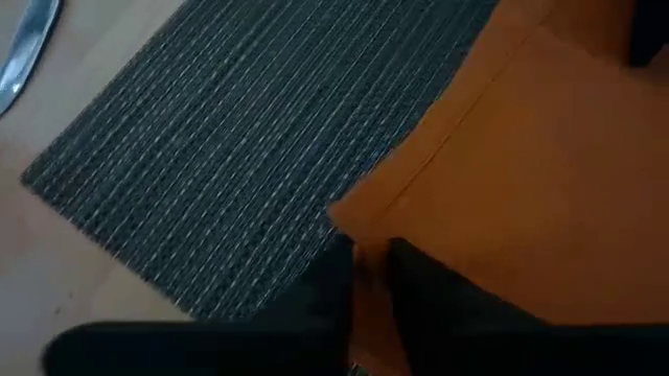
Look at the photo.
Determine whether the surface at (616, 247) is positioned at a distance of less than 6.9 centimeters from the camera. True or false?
False
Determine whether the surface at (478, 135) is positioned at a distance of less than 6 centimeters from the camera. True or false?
False
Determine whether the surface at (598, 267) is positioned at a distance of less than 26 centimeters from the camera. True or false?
True
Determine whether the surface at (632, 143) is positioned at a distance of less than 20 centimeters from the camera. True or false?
True
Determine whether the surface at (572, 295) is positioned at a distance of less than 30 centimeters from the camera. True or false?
True
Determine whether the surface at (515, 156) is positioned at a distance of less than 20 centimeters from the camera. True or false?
True
